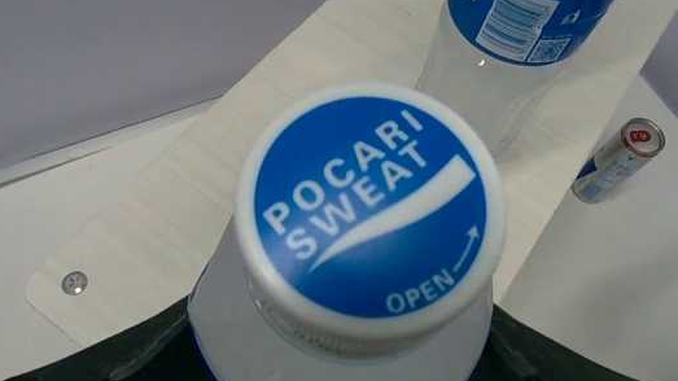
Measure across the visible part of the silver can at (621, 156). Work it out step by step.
Actual span ≈ 13.7 cm
Edges: (579, 198), (656, 124)
Apparent span = √((656 − 579)² + (198 − 124)²) = 107 px
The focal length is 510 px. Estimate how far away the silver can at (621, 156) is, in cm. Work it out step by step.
Depth = focal length × actual span ÷ apparent span = 510 × 13.7 ÷ 107 = 65.3 cm
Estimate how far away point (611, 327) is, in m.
0.644
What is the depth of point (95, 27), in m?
0.500
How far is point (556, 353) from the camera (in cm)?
9.0
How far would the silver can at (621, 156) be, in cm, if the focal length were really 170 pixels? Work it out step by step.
Depth = focal length × actual span ÷ apparent span = 170 × 13.7 ÷ 107 = 21.8 cm
